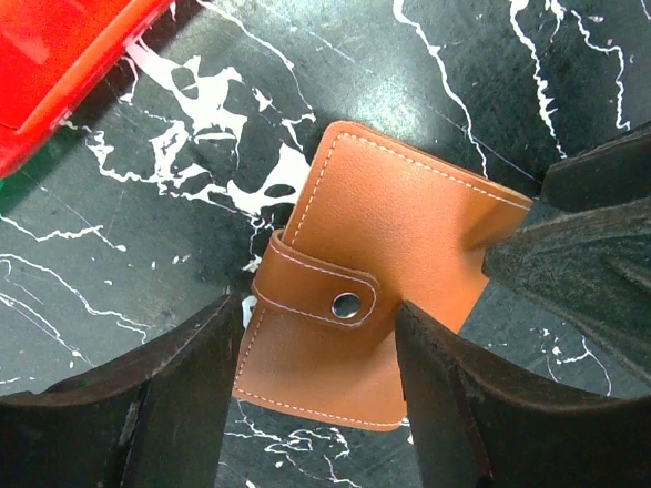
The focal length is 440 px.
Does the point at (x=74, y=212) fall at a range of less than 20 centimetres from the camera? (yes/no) yes
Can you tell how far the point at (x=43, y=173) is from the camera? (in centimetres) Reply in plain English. The camera sees the point at (x=43, y=173) at a depth of 13.1 centimetres.
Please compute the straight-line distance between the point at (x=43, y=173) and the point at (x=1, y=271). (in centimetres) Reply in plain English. Between the point at (x=43, y=173) and the point at (x=1, y=271), the distance is 3.8 centimetres.
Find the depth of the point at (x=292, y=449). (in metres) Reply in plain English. The point at (x=292, y=449) appears at a camera distance of 0.194 metres.
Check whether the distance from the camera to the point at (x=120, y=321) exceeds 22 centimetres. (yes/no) no
